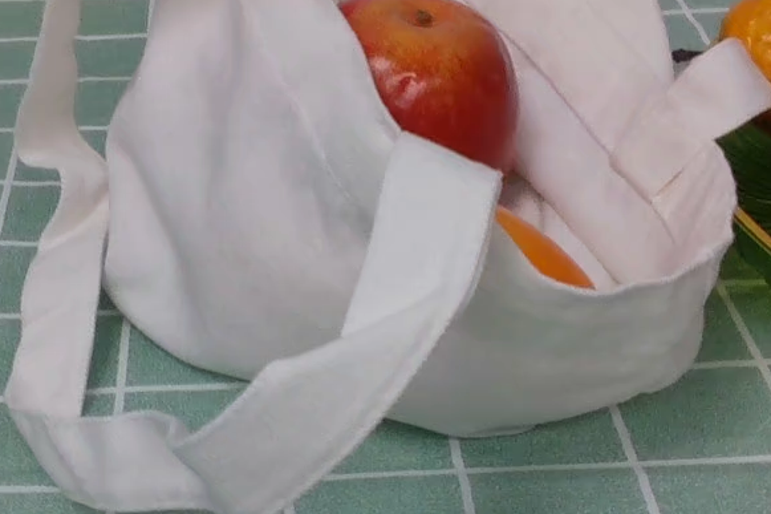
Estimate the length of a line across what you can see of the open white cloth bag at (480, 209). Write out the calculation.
True size ≈ 20.0 cm
Edges: (56, 209), (735, 209)
Apparent size = 735 - 56 = 679 px
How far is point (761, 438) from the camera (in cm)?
33.1
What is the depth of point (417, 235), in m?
0.24
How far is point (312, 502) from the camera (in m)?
0.31
